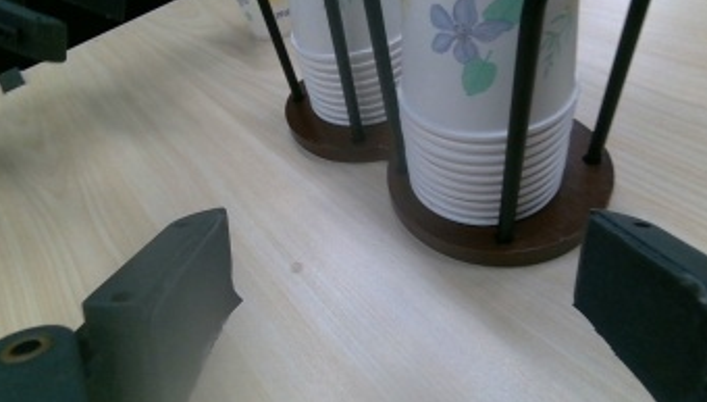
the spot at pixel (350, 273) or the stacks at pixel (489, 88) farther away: the spot at pixel (350, 273)
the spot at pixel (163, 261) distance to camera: 3 inches
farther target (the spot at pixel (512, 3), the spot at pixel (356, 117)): the spot at pixel (356, 117)
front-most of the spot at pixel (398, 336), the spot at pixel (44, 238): the spot at pixel (398, 336)
